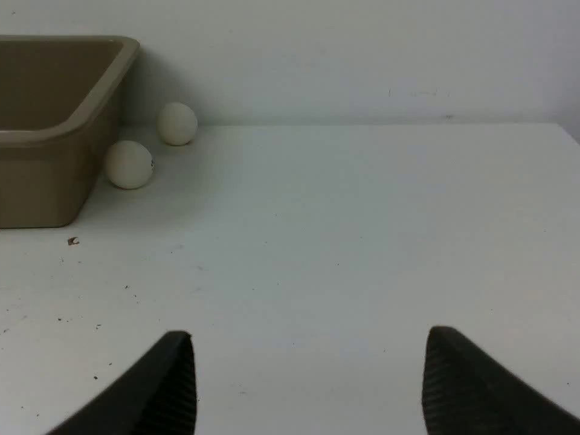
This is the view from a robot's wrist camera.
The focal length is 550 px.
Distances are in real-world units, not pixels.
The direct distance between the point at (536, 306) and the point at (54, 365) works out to 30.1 centimetres.
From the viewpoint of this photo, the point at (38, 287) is 37.2 centimetres away.
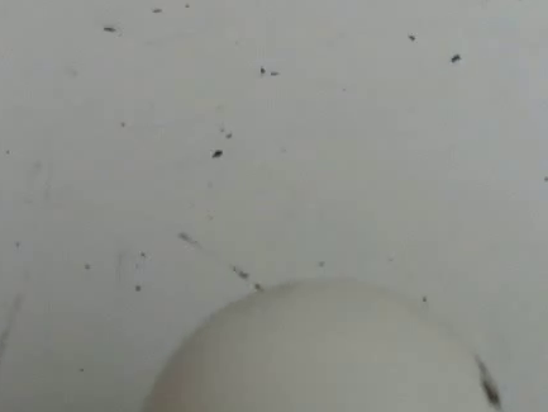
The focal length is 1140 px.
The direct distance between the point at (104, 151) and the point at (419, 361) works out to 13.3 centimetres.
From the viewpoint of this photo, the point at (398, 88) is 25.0 centimetres away.
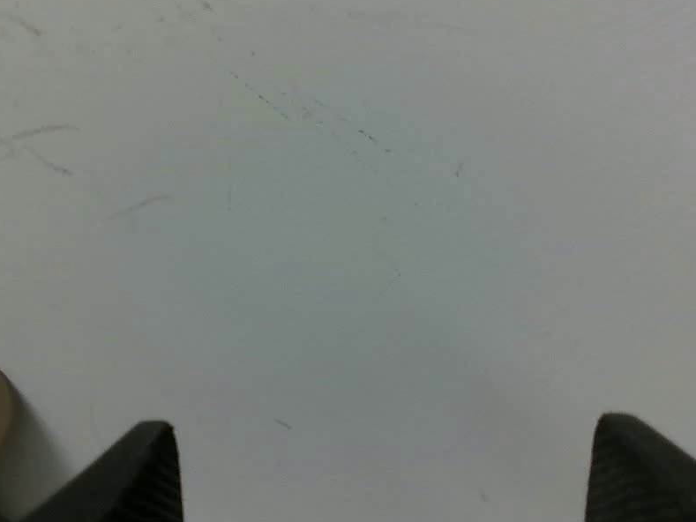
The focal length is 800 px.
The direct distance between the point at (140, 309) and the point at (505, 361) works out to 12.6 centimetres.
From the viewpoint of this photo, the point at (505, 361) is 22.6 centimetres away.
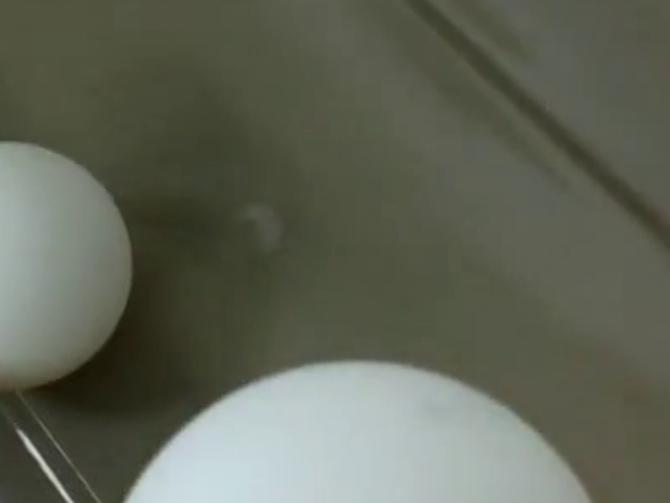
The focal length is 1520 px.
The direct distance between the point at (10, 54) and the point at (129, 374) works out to 6.9 centimetres.
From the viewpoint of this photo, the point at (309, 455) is 10.6 centimetres away.
